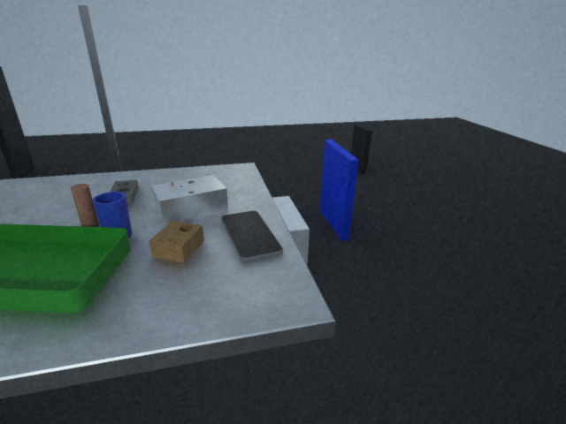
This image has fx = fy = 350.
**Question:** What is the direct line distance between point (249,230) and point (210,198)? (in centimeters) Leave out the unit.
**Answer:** 10.6

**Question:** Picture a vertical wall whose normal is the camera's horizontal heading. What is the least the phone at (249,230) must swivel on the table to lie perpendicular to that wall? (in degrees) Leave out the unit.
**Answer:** 22

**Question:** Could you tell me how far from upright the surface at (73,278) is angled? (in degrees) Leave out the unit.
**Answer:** 90

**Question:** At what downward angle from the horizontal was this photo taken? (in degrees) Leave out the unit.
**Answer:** 28

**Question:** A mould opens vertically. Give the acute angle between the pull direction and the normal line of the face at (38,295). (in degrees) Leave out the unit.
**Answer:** 88

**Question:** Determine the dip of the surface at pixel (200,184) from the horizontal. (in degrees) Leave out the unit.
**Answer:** 0

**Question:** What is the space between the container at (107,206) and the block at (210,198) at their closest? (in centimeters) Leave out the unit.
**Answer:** 5.1

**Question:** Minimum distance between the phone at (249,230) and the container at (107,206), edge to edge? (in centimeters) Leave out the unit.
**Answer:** 15.2

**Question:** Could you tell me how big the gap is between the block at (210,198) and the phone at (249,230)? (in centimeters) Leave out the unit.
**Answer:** 2.3

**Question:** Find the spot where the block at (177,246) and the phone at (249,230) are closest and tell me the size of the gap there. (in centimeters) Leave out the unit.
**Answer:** 4.0

